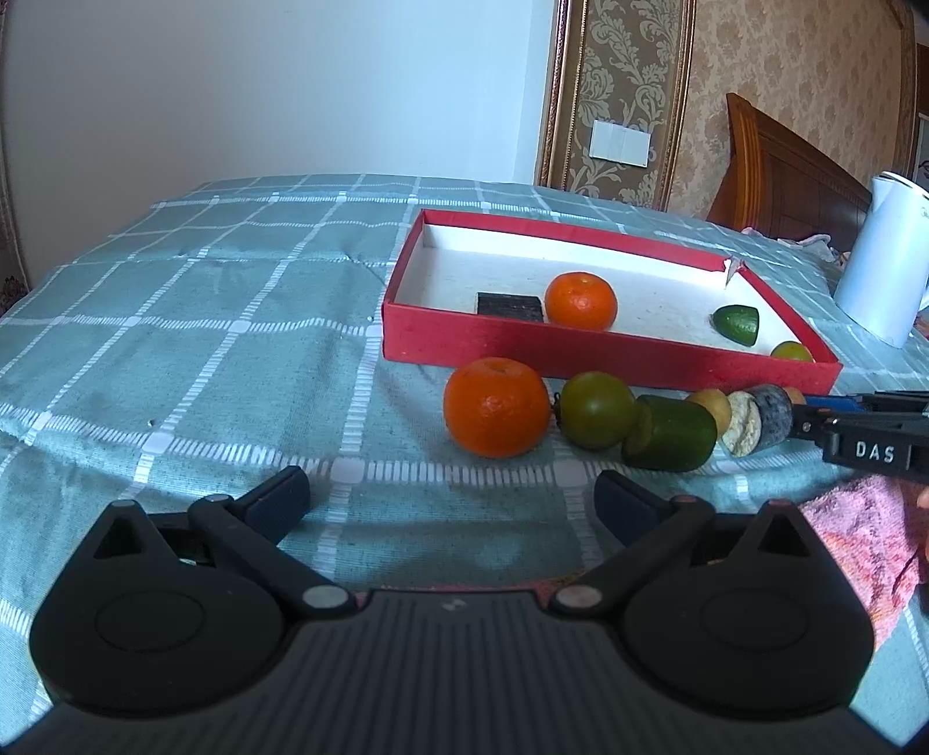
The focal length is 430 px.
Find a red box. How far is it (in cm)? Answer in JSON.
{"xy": [662, 342], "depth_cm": 20.6}
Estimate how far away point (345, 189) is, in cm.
56.1
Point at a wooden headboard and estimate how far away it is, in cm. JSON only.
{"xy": [782, 187], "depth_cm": 100.4}
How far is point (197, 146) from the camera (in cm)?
69.9
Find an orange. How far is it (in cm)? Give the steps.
Location: (494, 402)
Edges: (443, 407), (550, 407)
Size in the image = 550 - 443 = 107 px
Real size ≈ 4.3 cm
Distance from the camera = focal length × real size / size in the image = 430 × 4.3 / 107 = 17.3 cm
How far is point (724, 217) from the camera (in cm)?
103.8
